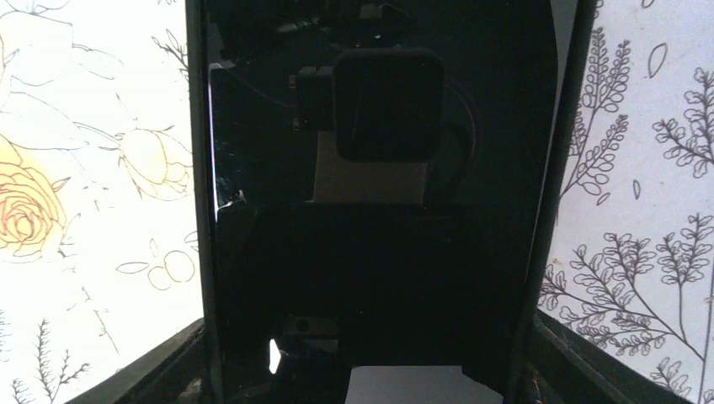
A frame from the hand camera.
(1) i need the depth for the spot at (x=331, y=271)
[1] 0.161 m
[2] 0.083 m
[3] 0.043 m
Solution: [2] 0.083 m
(2) What's the distance to the spot at (x=637, y=245) from the camera position?
[1] 0.160 m
[2] 0.090 m
[3] 0.509 m
[4] 0.285 m
Solution: [2] 0.090 m
(3) What's the distance to the spot at (x=210, y=200) from the camera position?
[1] 0.081 m
[2] 0.048 m
Solution: [1] 0.081 m
(4) How much distance lies between the spot at (x=637, y=245) and the spot at (x=419, y=238), point to point?
[1] 0.020 m
[2] 0.034 m
[3] 0.057 m
[4] 0.095 m
Solution: [3] 0.057 m
(5) what is distance of the spot at (x=482, y=353) to the camera
[1] 0.158 m
[2] 0.088 m
Solution: [2] 0.088 m
(6) Using depth, how far is the spot at (x=554, y=228) from the spot at (x=621, y=321)?
[1] 0.194 m
[2] 0.034 m
[3] 0.109 m
[4] 0.061 m
Solution: [2] 0.034 m
(7) How far does the camera sit from the spot at (x=419, y=238)?
[1] 0.036 m
[2] 0.081 m
[3] 0.054 m
Solution: [2] 0.081 m
